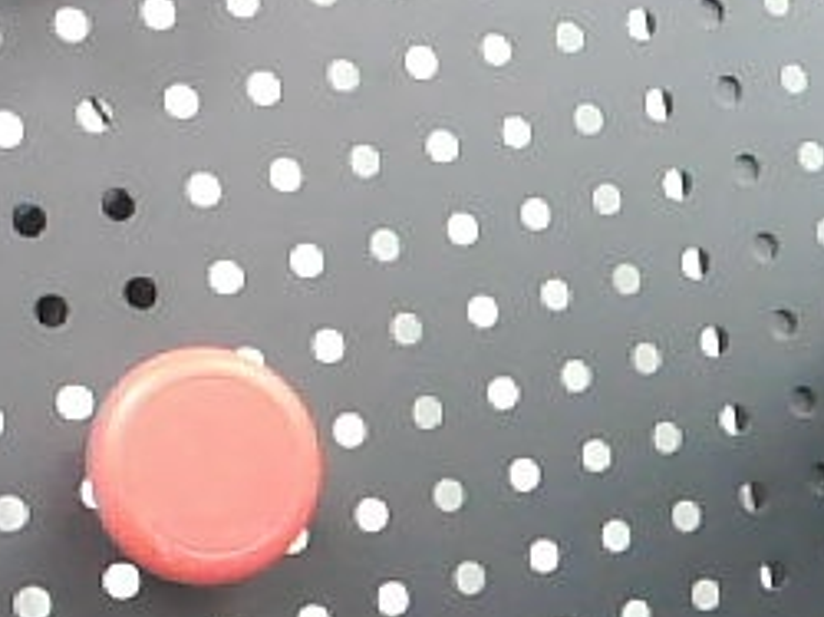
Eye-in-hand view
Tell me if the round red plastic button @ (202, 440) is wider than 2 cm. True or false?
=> true
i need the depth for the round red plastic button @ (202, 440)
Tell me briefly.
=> The range from the camera to the round red plastic button @ (202, 440) is 26.2 cm.
